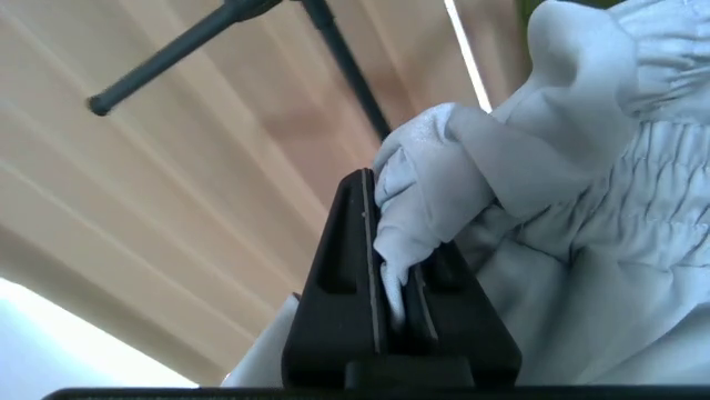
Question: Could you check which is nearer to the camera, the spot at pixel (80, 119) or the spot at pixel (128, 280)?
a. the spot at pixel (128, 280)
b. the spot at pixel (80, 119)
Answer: b. the spot at pixel (80, 119)

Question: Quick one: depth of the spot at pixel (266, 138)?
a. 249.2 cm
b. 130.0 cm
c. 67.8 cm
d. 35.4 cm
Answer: c. 67.8 cm

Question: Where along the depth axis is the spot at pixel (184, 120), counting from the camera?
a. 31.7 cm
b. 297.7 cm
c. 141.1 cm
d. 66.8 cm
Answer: d. 66.8 cm

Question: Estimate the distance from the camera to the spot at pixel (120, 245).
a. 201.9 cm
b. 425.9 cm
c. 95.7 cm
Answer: c. 95.7 cm

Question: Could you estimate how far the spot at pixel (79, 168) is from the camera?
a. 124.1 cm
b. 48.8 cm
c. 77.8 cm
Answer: c. 77.8 cm

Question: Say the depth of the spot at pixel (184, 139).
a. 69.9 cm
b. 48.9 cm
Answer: a. 69.9 cm

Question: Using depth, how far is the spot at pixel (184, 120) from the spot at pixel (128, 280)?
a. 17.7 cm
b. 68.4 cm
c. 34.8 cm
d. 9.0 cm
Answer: b. 68.4 cm

